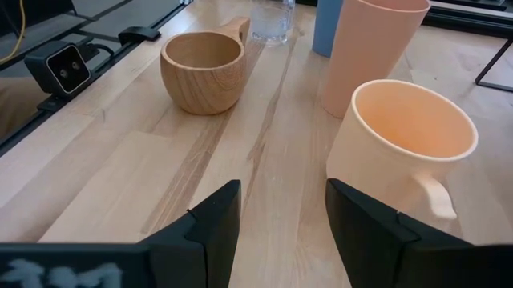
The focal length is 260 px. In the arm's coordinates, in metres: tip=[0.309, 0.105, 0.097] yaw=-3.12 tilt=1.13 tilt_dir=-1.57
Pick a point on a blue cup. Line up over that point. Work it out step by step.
Blue cup: pixel (323, 24)
Spot straight below the gripper: (264, 275)
Error right in the picture ≈ 0.089 m
Error up in the picture ≈ 0.337 m
Picture right, in the arm's axes = (cos(yaw), sin(yaw)) = (cos(-3.12), sin(-3.12)) = (-1.000, -0.022)
Picture up, in the arm's axes = (-sin(yaw), cos(yaw)) = (0.022, -1.000)
Move = error right × picture right + error up × picture up = 0.089 × (-1.000, -0.022) + 0.337 × (0.022, -1.000) = (-0.082, -0.339) m
Goal = tip + move = (0.309, 0.105) + (-0.082, -0.339) = (0.227, -0.234) m
Distance to move = √((-0.082)² + (-0.339)²) = 0.349 m
Lined up before moving (within 0.02 m)? 0.349 ≥ 0.02, so no
